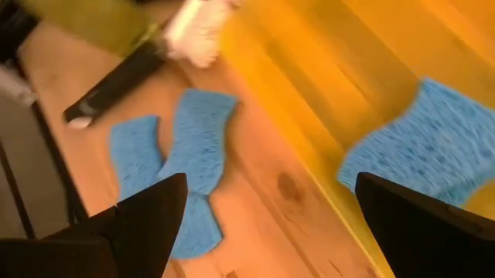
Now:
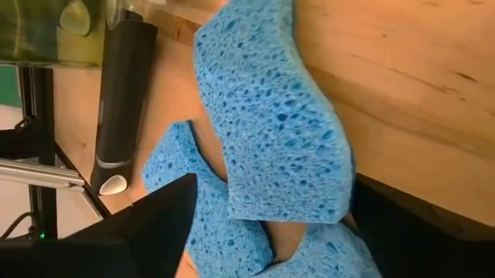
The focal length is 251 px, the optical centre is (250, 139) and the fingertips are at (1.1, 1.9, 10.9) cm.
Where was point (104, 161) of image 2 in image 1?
[87, 104]
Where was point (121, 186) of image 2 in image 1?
[84, 123]
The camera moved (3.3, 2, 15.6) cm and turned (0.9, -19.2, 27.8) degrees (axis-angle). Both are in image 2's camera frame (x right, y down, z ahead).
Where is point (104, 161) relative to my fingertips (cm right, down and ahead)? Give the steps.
Same point in image 1: (87, 104)
Lens distortion: small
With the camera's turn undone = (87, 104) rotated by (-0.9, 19.2, -27.8) degrees = (189, 163)
Disparity in x = 189 − 104 = 85 px
Pixels from centre = 189 − 250 = -61 px
Depth = (focal length × move right − pixels from centre × move ahead) ÷ disparity = (251 × 3.3 − (-61) × 15.6) ÷ 85 = (828.3 − (-951.6)) ÷ 85 = 1779.9 ÷ 85 = 20.9 cm
Right of the camera = (x − centre x) × depth ÷ focal length = (104 − 250) × 20.9 ÷ 251 = -12.2 cm
Down from the camera = (y − centre y) × depth ÷ focal length = (161 − 139) × 20.9 ÷ 251 = 1.8 cm
Offset = (right, down, depth) − fingertips = (-12.2, 1.8, 20.9) − (1.1, 1.9, 10.9) = (-13.3, -0.1, 10.0) cm
Is that point where the fingertips would close? no
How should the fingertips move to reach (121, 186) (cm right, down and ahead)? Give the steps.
Same point in image 1: (84, 123)
Lens distortion: small
With the camera's turn undone = (84, 123) rotated by (-0.9, 19.2, -27.8) degrees = (194, 179)
Disparity in x = 194 − 121 = 73 px
Pixels from centre = 194 − 250 = -56 px
Depth = (focal length × move right − pixels from centre × move ahead) ÷ disparity = (251 × 3.3 − (-56) × 15.6) ÷ 73 = (828.3 − (-873.6)) ÷ 73 = 1701.9 ÷ 73 = 23.3 cm
Right of the camera = (x − centre x) × depth ÷ focal length = (121 − 250) × 23.3 ÷ 251 = -12.0 cm
Down from the camera = (y − centre y) × depth ÷ focal length = (186 − 139) × 23.3 ÷ 251 = 4.4 cm
Offset = (right, down, depth) − fingertips = (-12.0, 4.4, 23.3) − (1.1, 1.9, 10.9) = (-13.1, 2.5, 12.4) cm
Is that point where the fingertips would close? no
